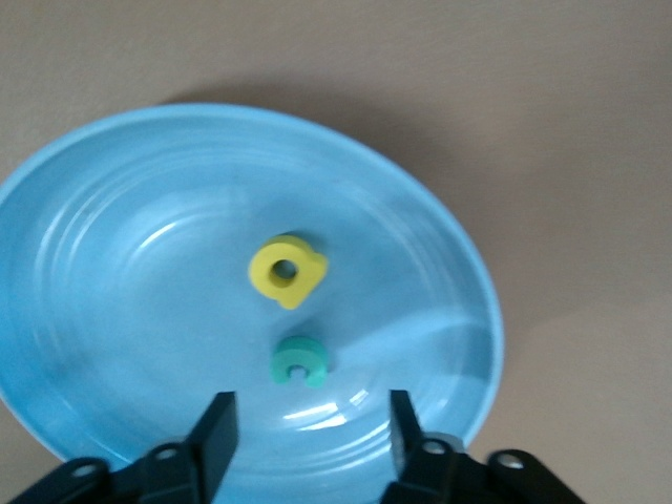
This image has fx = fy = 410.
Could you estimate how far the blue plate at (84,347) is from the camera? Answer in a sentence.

Along the camera's viewing axis, the blue plate at (84,347) is 0.170 meters out.

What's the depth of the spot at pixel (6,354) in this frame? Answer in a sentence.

In camera coordinates, the spot at pixel (6,354) has a depth of 0.157 meters.

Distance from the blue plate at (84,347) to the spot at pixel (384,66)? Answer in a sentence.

As the crow flies, the spot at pixel (384,66) to the blue plate at (84,347) is 0.162 meters.

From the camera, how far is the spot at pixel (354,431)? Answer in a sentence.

The spot at pixel (354,431) appears at a camera distance of 0.192 meters.

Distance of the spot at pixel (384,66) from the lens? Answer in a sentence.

From where the picture was taken, the spot at pixel (384,66) is about 0.129 meters away.

